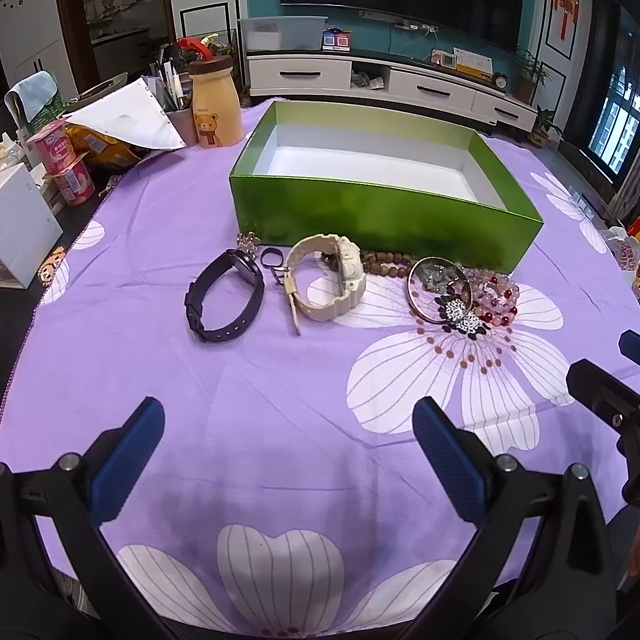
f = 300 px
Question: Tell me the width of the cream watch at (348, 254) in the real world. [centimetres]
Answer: 5.7 cm

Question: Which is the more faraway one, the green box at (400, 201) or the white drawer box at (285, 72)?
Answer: the white drawer box

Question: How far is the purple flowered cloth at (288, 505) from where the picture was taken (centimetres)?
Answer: 15.5 cm

